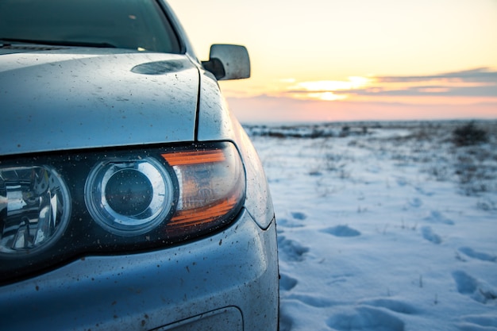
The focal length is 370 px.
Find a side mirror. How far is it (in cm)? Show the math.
Pixel: (228, 62)
Edge pixels: (202, 61), (249, 64)
Apparent size = √((249 - 202)² + (64 - 61)²) = 47 px
Actual size ≈ 20.6 cm
Distance = focal length × actual size / apparent size = 370 × 20.6 / 47 = 162.2 cm
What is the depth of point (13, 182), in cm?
72.1
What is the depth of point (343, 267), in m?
1.898
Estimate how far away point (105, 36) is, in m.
1.498
